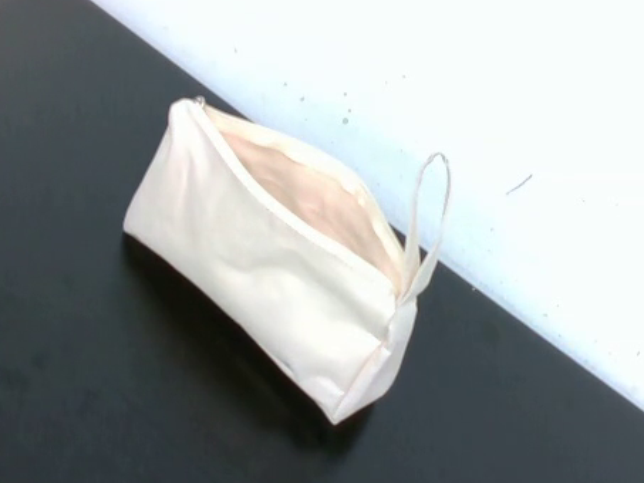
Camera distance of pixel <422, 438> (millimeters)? 510
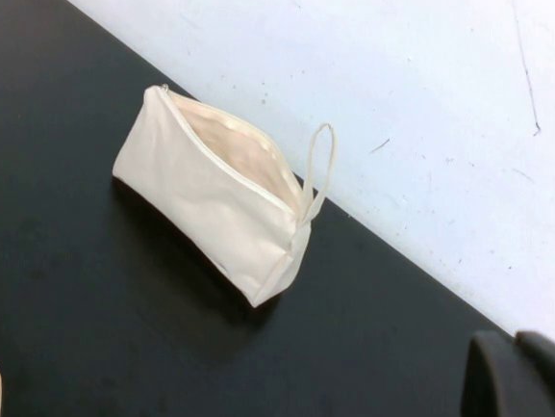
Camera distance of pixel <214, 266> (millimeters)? 505
